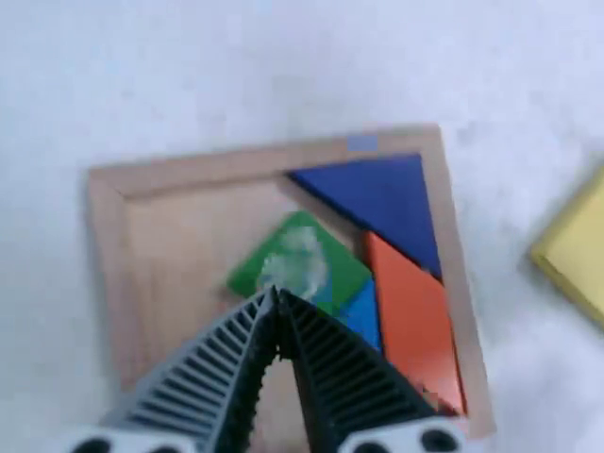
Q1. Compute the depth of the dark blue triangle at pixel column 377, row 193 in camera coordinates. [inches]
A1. ~5.4 in

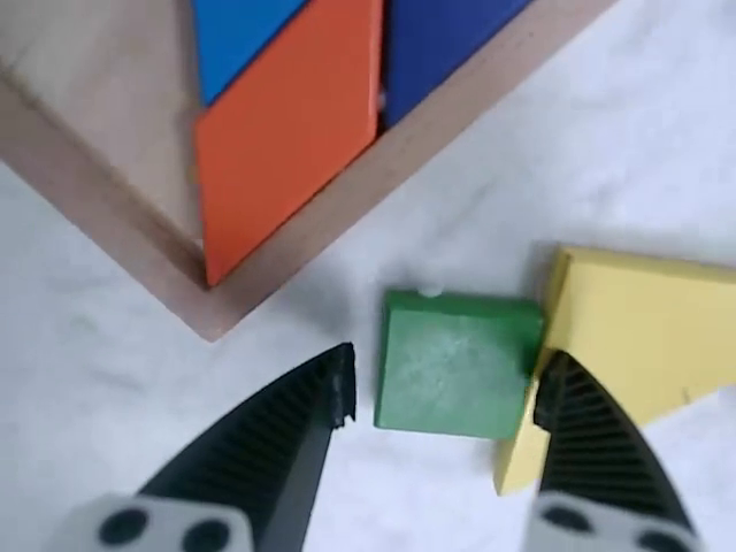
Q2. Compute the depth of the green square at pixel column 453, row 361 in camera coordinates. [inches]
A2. ~4.8 in

